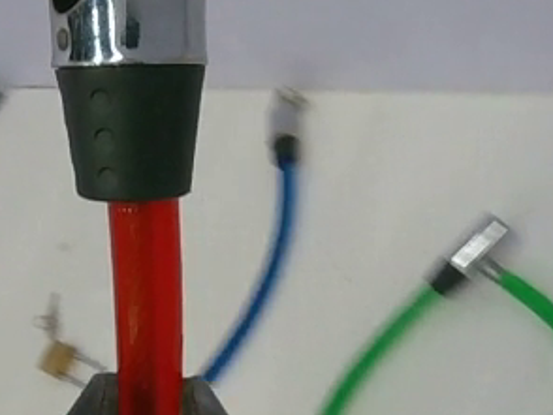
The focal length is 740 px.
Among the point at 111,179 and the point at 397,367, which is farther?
the point at 397,367

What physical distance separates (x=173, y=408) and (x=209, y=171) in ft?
1.855

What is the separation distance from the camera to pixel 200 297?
59.6 centimetres

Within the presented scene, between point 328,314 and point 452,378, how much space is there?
0.337 feet

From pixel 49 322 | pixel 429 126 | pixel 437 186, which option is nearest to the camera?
pixel 437 186

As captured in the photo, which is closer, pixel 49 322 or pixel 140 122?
pixel 140 122

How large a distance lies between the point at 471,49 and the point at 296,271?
0.201 meters

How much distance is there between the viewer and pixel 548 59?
21.64 inches

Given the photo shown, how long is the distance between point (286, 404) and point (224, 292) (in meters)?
0.120

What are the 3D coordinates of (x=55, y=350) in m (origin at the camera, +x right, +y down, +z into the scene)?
(-0.192, 0.124, 0.615)

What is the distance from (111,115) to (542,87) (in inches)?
20.21

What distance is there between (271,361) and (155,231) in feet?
1.395

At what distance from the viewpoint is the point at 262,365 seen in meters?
0.532

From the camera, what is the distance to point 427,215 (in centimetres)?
55.3

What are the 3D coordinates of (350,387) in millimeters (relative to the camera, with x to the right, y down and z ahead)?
(48, 119, 487)

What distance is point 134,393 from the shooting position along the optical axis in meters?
0.124

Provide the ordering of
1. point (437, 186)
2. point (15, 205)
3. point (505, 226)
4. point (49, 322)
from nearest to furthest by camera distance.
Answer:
point (505, 226) < point (437, 186) < point (49, 322) < point (15, 205)

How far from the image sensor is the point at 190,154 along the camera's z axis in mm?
121

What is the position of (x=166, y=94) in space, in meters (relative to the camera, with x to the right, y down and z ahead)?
(-0.017, -0.017, 0.112)

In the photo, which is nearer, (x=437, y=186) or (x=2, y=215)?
(x=437, y=186)

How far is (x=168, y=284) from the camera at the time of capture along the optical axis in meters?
0.122

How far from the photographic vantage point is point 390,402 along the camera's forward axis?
0.473m

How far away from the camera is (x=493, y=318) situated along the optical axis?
1.583 feet
